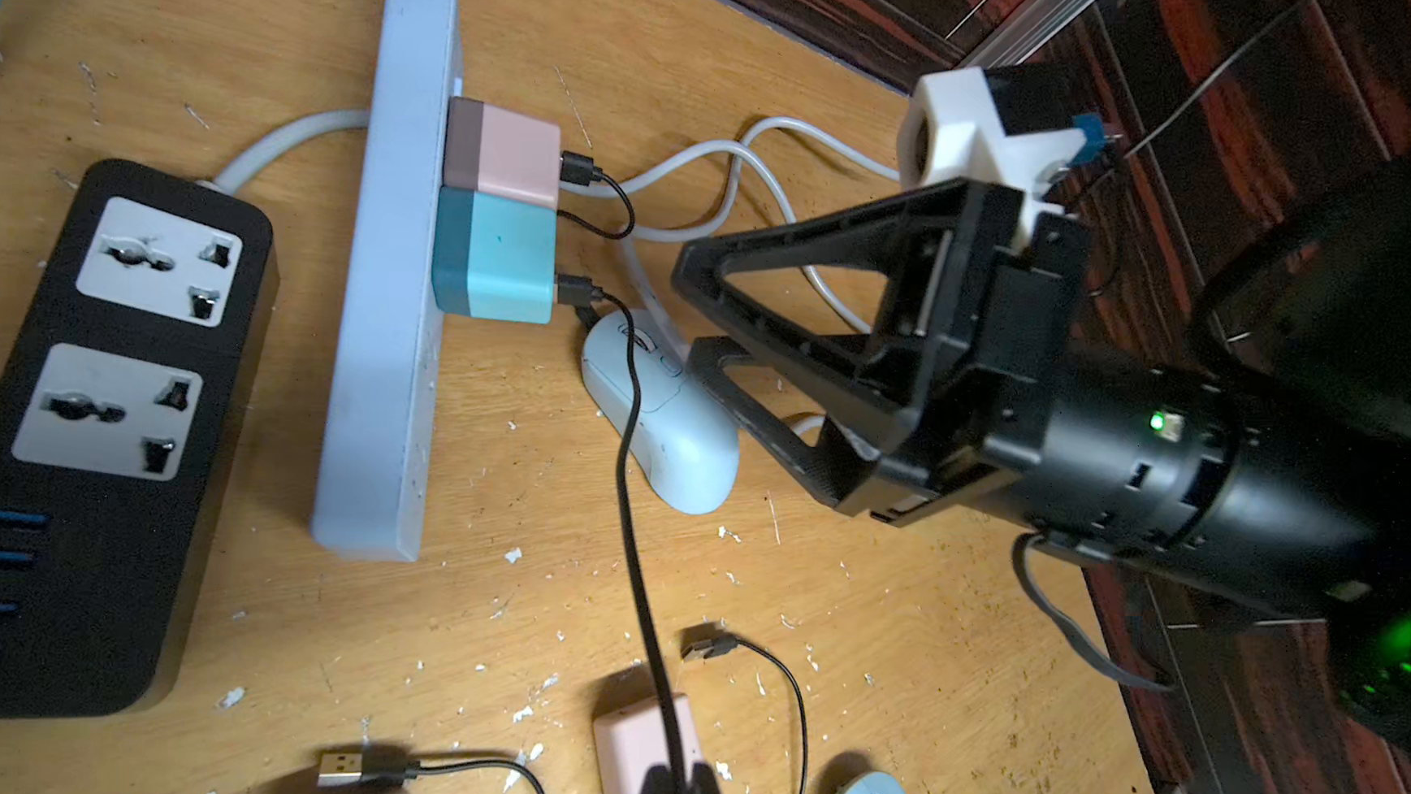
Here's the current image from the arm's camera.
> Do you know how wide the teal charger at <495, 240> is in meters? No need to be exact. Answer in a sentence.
The teal charger at <495, 240> is roughly 0.04 m across.
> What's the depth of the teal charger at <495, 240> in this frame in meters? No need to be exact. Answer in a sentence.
The teal charger at <495, 240> lies at roughly 0.21 m from the camera.
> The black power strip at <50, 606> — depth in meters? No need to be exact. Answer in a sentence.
The black power strip at <50, 606> is at a depth of 0.14 m.
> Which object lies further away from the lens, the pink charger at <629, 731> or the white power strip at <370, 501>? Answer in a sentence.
Seen from the camera, of the pink charger at <629, 731> and the white power strip at <370, 501> the further one is the pink charger.
